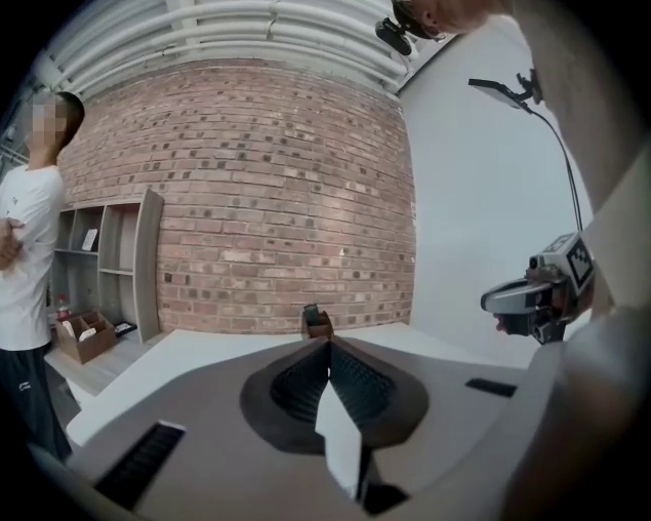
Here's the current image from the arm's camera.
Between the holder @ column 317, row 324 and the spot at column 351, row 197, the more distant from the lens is the spot at column 351, row 197.
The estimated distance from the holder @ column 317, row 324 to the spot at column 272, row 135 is 92 centimetres.
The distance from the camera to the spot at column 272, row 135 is 64 centimetres.
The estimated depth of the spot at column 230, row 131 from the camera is 57 centimetres.
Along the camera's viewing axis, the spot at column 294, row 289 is 69 centimetres out.
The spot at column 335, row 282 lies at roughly 75 centimetres from the camera.
